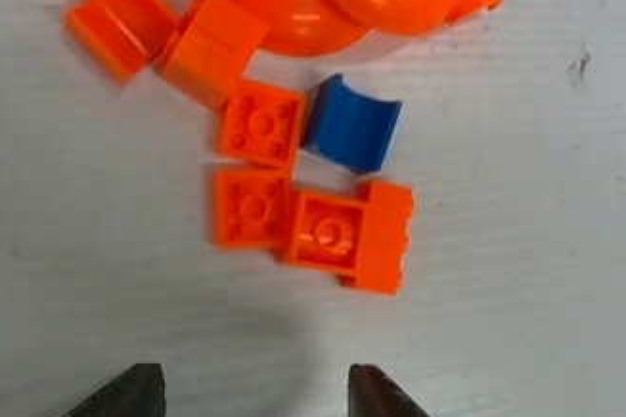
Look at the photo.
**How wide is the blue lego near column 351, row 125, so I know how far to open the claw? [centimeters]**
1.8

**Jaw opening for the orange square near column 265, row 115? [centimeters]**
1.6

**Distance of the blue lego near column 351, row 125 relative to the orange square near column 265, row 115? [centimeters]**
1.8

